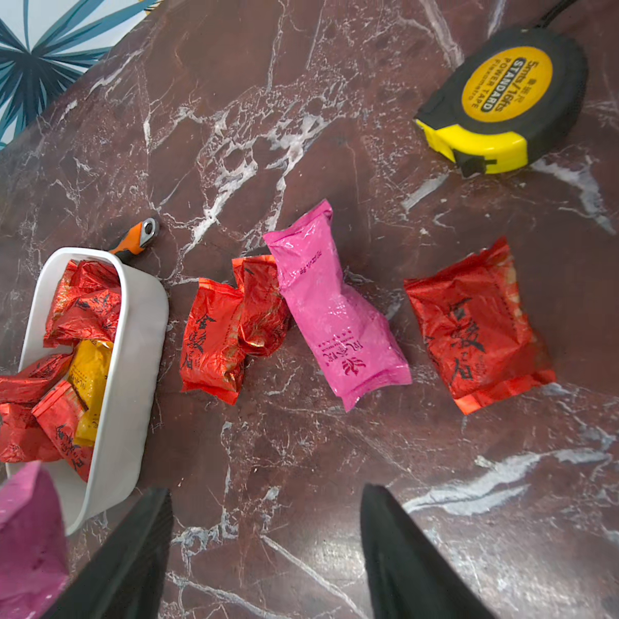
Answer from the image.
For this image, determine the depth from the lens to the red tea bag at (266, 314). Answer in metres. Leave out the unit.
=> 0.259
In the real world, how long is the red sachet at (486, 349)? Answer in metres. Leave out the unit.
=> 0.078
